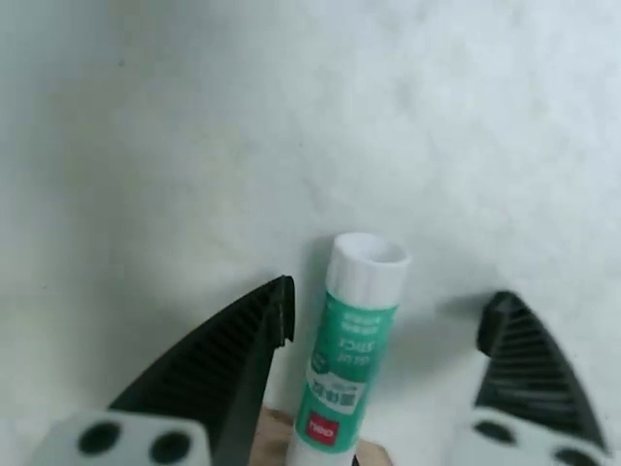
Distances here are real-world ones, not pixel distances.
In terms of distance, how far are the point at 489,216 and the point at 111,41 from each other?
0.385 ft

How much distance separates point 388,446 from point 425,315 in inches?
2.38

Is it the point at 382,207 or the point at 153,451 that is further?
the point at 382,207

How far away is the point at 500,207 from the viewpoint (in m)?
0.127

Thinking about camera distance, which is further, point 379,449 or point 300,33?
point 379,449

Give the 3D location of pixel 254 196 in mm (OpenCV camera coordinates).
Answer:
(-20, -11, 135)

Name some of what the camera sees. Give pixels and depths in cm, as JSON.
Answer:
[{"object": "glue stick", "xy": [355, 339], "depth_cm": 13.1}]

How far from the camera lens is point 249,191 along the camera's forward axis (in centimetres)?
13.5

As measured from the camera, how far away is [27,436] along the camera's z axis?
0.627 ft

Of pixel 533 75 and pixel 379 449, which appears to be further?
pixel 379 449

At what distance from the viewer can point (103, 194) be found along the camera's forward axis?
0.140m

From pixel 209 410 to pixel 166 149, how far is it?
0.258 ft

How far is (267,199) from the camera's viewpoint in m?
0.135

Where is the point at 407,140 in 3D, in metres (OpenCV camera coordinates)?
(0.025, -0.026, 0.123)

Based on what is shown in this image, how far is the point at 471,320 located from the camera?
0.471ft

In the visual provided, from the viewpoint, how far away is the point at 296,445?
0.513ft

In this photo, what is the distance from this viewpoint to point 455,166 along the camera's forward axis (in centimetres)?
12.4

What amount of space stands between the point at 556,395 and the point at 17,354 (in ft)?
0.612
